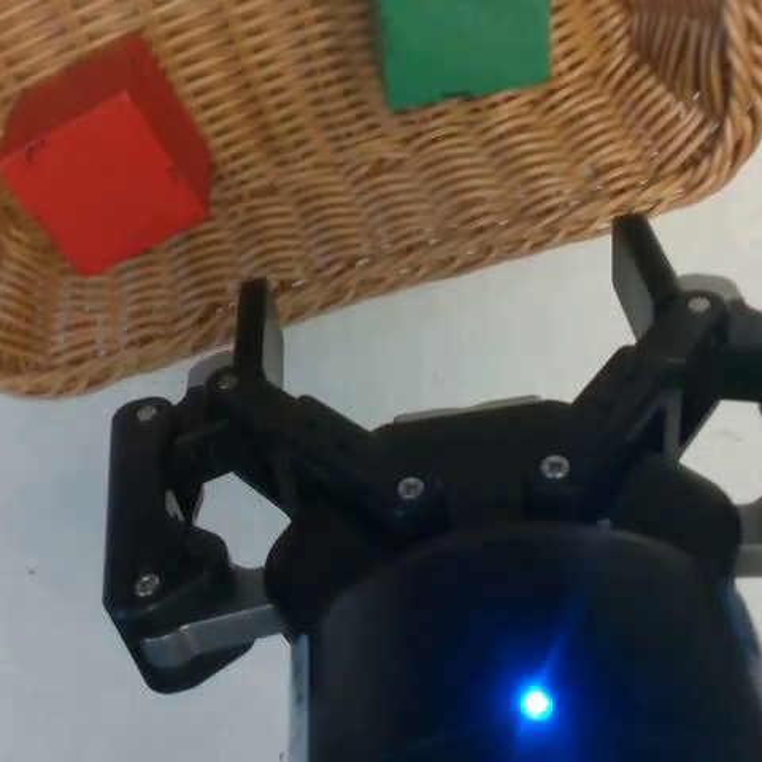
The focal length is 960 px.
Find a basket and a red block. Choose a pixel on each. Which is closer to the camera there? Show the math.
Basket: pixel (321, 240), depth ≈ 35.1 cm
Red block: pixel (108, 154), depth ≈ 29.7 cm
Compare the depths: 29.7 < 35.1
Answer: red block
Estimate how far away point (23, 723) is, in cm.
59.7
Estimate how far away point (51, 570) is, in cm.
51.3
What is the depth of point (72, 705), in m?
0.588
